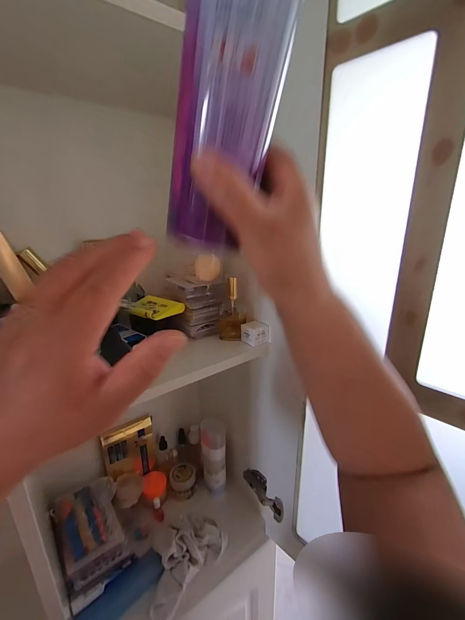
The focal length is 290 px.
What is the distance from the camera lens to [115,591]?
51.9 centimetres

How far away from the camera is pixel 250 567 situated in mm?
610

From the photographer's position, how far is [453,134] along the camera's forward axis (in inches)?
10.99

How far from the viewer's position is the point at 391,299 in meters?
0.352

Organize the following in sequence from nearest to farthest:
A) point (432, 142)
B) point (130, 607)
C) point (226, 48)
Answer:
point (226, 48)
point (432, 142)
point (130, 607)

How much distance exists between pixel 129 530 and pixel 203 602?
201 millimetres

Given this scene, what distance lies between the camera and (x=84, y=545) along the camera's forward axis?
1.736 ft

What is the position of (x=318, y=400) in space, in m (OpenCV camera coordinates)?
(0.081, 0.085, 0.274)

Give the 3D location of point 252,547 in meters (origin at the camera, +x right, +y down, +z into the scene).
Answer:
(0.042, 0.496, 0.606)

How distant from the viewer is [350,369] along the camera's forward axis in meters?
0.242

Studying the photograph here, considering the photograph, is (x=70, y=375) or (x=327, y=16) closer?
(x=70, y=375)

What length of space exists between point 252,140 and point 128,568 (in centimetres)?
72.8

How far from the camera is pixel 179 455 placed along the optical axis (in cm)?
77.8

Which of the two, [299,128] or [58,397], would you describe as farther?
[299,128]

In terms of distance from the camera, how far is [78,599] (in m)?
0.501

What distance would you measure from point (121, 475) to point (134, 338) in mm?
391

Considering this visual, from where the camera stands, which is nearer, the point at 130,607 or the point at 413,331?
the point at 413,331

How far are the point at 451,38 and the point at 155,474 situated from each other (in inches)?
35.32

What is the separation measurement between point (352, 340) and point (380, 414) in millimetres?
83

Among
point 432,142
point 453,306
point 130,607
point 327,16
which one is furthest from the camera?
point 130,607

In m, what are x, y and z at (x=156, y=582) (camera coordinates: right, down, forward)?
(-0.140, 0.502, 0.536)

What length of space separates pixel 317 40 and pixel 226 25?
272 millimetres

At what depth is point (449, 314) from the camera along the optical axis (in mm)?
394
